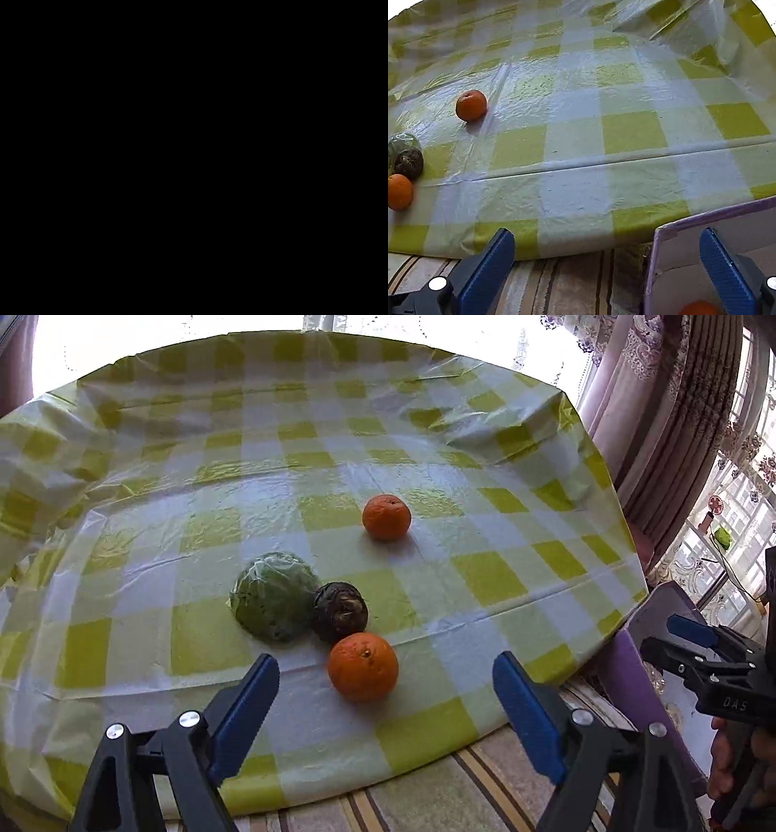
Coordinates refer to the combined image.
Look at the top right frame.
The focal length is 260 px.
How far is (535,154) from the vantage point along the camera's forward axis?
23.9 centimetres

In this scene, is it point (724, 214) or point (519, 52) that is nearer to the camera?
point (724, 214)

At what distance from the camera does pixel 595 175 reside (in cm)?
21.0

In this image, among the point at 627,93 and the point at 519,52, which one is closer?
the point at 627,93

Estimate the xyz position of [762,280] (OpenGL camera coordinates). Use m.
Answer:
(0.060, -0.042, -0.063)

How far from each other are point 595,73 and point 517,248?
9.36 inches

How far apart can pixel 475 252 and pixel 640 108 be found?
21.0 centimetres

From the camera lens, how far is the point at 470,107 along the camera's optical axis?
11.08 inches

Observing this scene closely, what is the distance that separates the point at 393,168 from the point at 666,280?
341 mm

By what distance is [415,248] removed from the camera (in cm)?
18.9

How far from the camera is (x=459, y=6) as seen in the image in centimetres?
54.1

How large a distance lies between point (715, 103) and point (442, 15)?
697 mm

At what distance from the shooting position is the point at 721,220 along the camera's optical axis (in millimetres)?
164

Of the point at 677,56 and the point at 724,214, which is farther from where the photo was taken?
the point at 677,56

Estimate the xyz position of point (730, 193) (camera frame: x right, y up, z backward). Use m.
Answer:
(0.115, -0.028, -0.173)

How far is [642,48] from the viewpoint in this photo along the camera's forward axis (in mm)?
358

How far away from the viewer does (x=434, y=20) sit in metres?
0.550
